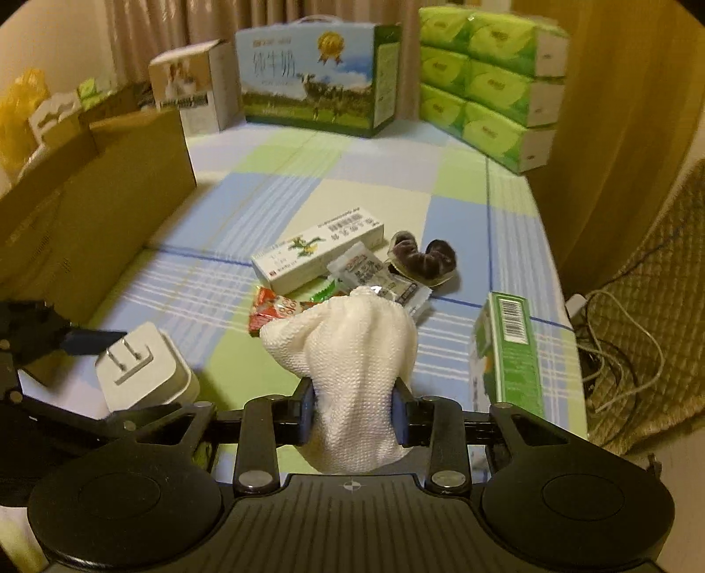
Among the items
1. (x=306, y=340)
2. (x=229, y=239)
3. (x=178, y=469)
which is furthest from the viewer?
(x=229, y=239)

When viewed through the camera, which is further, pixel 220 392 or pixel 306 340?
pixel 220 392

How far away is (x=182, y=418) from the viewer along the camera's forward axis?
0.078 m

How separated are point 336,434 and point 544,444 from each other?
7.4 centimetres

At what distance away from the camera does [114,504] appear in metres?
0.040

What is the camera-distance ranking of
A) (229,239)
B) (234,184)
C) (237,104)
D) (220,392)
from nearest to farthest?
(220,392) < (229,239) < (234,184) < (237,104)

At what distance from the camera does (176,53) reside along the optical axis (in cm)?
42.8

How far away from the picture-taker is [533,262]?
32.5cm

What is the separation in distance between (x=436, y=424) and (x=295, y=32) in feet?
1.911

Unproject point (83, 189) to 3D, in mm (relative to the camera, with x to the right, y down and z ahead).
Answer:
(-259, -111, 224)

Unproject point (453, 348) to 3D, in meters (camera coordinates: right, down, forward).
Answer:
(0.083, 0.036, 0.260)

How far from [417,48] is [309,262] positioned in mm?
541

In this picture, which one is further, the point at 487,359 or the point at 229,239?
the point at 229,239

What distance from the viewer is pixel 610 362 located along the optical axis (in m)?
0.575

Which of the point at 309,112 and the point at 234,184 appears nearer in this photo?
the point at 234,184

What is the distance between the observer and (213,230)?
14.04 inches

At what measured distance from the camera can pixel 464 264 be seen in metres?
0.320

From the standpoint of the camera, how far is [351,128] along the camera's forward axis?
503 mm

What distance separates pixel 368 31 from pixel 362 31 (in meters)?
0.010

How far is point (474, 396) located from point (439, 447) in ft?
0.553

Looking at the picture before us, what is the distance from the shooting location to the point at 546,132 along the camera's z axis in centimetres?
40.8

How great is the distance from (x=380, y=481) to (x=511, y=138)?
51.9 cm

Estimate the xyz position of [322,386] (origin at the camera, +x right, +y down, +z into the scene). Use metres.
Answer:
(-0.011, 0.031, 0.123)
